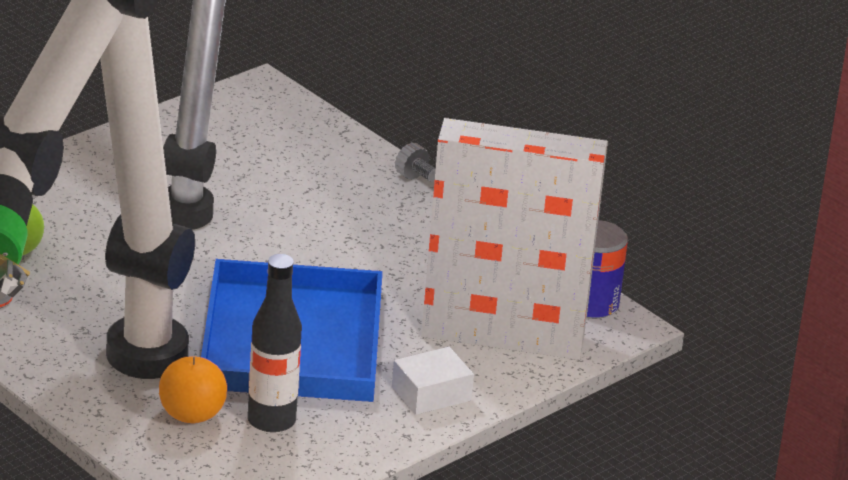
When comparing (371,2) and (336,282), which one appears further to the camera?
(371,2)

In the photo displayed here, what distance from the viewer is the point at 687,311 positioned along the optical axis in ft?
18.55

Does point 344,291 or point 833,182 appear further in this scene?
point 833,182

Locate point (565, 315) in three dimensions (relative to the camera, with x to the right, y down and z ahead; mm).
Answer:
(179, 95, 4069)

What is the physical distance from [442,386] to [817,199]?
7.092 ft

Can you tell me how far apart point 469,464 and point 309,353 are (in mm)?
1208

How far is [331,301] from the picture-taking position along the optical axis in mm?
4169

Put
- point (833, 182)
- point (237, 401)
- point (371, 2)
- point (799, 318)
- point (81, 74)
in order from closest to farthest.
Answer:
point (81, 74), point (237, 401), point (833, 182), point (799, 318), point (371, 2)

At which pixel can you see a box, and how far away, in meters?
[432, 380], 3.970 meters

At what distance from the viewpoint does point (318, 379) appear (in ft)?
13.05

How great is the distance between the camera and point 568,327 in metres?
4.08

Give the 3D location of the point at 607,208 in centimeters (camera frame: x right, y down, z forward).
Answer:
(33.7, -5.8, 592.0)

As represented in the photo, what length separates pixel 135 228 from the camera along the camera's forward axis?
152.99 inches

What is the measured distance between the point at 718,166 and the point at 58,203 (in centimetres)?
204.1

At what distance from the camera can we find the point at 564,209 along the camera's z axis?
13.077 feet

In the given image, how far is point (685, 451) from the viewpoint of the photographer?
17.411 feet

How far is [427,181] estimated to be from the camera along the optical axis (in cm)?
443.7

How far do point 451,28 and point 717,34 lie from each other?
541 mm
